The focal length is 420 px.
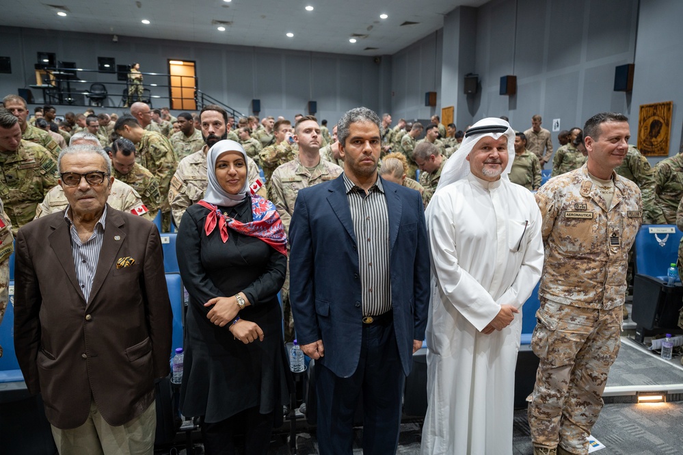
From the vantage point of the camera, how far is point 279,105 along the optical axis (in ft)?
52.9

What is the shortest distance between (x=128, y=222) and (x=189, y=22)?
12.9 metres

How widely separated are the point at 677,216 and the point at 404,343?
110 inches

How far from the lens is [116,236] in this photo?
5.20ft

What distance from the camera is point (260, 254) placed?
1.76m

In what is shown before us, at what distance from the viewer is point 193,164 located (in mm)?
2979

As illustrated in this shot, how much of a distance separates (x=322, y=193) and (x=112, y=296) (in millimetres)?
887

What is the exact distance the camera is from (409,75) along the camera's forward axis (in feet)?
50.0

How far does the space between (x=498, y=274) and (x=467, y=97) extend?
1065cm

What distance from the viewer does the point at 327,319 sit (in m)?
1.74

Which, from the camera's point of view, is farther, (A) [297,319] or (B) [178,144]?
(B) [178,144]

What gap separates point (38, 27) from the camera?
43.5 ft

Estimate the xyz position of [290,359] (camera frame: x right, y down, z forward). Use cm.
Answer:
(-29, 74, 235)

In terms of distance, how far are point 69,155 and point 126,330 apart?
2.26 feet

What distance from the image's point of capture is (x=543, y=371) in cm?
221

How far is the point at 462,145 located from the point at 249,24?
1246 cm

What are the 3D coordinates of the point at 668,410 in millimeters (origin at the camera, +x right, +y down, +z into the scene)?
(2196, 1229, 2791)

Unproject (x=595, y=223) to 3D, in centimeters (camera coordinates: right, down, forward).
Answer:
(129, -2, 210)

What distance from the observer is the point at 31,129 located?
158 inches

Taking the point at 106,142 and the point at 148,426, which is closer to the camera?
the point at 148,426

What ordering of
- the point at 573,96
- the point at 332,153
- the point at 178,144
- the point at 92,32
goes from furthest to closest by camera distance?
the point at 92,32
the point at 573,96
the point at 178,144
the point at 332,153

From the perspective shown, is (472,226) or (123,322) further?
(472,226)

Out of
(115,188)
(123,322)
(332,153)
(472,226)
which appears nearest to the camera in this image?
(123,322)
